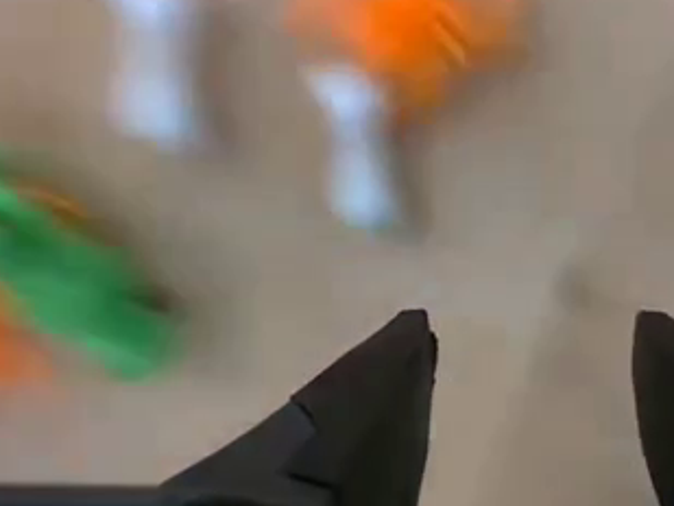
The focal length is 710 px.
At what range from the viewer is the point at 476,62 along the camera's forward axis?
0.361ft

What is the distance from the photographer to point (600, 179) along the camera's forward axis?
0.386 ft

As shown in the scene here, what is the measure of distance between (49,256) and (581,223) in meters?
0.09

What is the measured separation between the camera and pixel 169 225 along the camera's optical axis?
128mm

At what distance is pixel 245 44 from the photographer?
11.3 centimetres

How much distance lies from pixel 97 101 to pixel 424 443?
0.240 ft

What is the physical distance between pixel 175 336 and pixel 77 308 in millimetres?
19

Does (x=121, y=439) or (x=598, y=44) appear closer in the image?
(x=598, y=44)

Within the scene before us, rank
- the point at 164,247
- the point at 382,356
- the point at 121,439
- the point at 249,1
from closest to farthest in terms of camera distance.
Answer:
the point at 382,356 → the point at 249,1 → the point at 164,247 → the point at 121,439

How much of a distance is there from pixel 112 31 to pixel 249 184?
31mm

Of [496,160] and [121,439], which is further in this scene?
[121,439]

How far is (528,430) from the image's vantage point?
14.4 centimetres

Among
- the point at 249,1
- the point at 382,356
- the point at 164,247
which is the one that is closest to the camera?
the point at 382,356

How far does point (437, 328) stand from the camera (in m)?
0.13

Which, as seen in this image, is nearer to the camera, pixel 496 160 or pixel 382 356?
pixel 382 356

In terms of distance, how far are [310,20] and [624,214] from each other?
6.3 centimetres

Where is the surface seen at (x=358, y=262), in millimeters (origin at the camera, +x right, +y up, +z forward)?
(4, -2, 129)

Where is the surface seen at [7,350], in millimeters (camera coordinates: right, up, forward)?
(-58, -17, 142)

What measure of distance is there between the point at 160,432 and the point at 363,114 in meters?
0.08

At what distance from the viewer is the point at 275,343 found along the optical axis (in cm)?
13.8

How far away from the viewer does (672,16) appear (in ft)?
0.34

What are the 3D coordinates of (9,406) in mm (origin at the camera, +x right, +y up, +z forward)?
(-60, -29, 149)

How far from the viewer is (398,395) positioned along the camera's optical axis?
0.08m
